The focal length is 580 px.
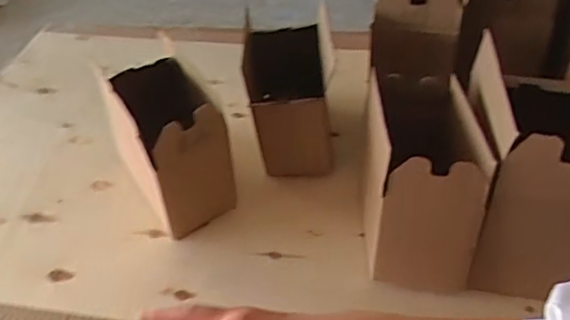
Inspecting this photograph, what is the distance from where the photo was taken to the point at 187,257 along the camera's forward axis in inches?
29.24

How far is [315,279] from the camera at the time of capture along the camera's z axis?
71.9 centimetres

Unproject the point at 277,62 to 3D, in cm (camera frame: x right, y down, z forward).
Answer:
(-1.1, -15.0, 89.0)

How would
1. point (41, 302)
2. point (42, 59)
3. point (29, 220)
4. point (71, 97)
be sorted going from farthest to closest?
point (42, 59), point (71, 97), point (29, 220), point (41, 302)

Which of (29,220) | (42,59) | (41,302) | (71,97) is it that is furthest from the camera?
(42,59)

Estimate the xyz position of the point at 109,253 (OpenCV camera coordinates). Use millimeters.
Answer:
(-228, 123, 756)

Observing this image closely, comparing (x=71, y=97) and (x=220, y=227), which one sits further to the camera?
(x=71, y=97)

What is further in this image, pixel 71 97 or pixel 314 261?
pixel 71 97

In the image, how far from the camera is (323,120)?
2.906 feet

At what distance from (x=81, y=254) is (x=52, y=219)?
9.1 centimetres

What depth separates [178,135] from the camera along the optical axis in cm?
66.4

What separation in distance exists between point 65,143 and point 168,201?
11.87 inches

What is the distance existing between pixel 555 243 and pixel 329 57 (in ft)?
1.574

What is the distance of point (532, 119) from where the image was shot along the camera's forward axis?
0.691 metres

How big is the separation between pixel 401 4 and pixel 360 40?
0.258m

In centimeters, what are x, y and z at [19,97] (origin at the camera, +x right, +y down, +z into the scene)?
(-47.2, -11.1, 103.4)

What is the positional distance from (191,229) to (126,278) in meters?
0.103

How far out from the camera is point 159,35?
1.191 m

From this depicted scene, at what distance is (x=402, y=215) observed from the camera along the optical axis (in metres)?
0.625

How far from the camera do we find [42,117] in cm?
97.6

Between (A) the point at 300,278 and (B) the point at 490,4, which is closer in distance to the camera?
(A) the point at 300,278

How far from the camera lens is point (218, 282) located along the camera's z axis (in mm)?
718

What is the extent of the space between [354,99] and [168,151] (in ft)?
1.519
